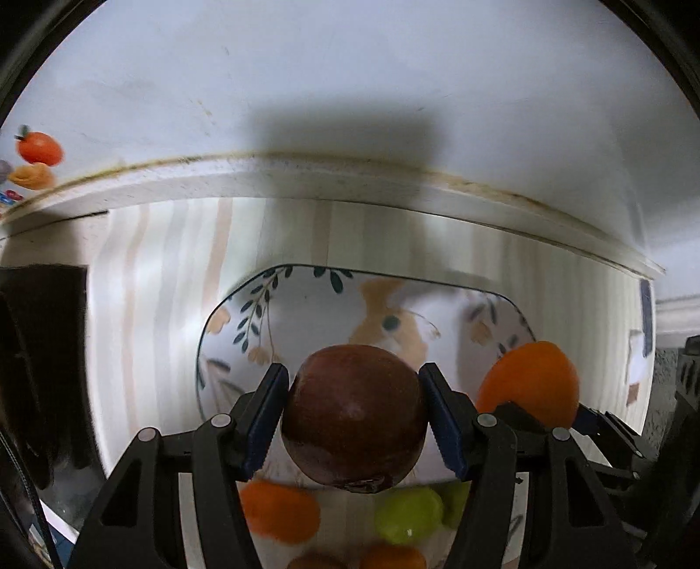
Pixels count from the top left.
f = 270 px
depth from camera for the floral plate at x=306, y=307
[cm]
15.5 centimeters
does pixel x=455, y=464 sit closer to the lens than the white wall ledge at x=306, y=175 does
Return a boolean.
True
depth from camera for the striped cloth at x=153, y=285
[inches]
6.0 inches
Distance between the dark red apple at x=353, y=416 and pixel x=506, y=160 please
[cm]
17.4 centimeters
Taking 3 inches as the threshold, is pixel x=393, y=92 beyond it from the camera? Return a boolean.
True
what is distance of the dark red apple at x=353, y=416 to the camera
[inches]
2.9 inches
